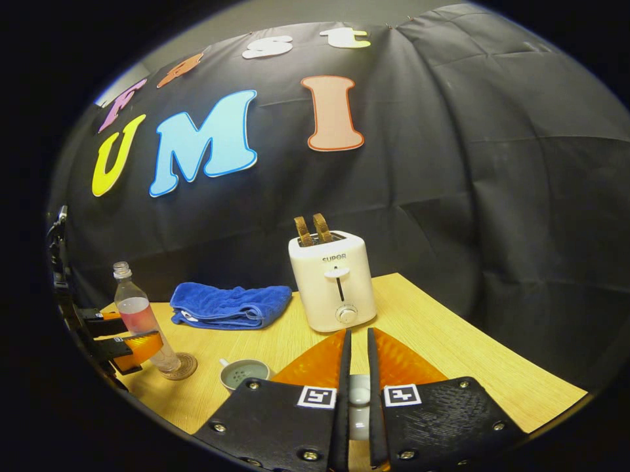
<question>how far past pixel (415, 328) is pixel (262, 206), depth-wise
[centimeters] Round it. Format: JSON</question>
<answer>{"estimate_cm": 24}</answer>
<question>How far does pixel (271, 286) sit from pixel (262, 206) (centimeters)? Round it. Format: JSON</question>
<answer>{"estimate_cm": 24}</answer>
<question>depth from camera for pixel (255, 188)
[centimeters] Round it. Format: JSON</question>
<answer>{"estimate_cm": 51}</answer>
